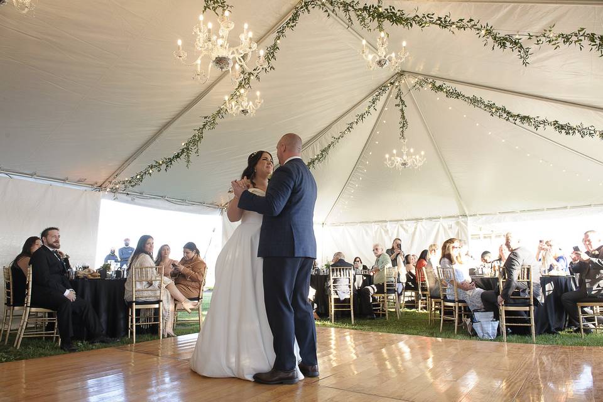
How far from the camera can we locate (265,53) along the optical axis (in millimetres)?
5441

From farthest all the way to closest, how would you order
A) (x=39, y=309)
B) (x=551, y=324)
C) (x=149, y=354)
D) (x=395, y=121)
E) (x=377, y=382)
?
(x=395, y=121)
(x=551, y=324)
(x=39, y=309)
(x=149, y=354)
(x=377, y=382)

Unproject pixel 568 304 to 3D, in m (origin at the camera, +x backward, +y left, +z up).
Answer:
(-5.89, -3.80, -1.47)

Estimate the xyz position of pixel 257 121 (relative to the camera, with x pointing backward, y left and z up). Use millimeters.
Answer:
(-7355, 776, 1412)

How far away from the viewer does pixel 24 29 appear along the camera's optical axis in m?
4.20

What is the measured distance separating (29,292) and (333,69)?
5011mm

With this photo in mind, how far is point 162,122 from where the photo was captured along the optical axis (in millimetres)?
6715

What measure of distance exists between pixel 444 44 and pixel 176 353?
15.7ft

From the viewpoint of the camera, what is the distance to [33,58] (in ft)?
15.3

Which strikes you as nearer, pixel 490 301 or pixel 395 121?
pixel 490 301

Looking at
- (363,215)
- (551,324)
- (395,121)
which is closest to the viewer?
(551,324)

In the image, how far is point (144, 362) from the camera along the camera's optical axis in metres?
2.85

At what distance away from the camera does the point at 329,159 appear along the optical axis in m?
9.82

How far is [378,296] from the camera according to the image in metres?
8.42

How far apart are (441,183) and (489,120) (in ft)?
10.6

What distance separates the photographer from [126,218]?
945 centimetres

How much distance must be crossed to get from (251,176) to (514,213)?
10.5m

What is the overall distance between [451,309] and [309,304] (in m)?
5.76

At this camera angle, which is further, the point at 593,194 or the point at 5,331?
the point at 593,194

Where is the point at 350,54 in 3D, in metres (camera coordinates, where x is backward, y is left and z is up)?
(-6.08, -0.71, 2.14)

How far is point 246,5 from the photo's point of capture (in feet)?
15.5

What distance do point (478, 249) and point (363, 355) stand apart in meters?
10.2
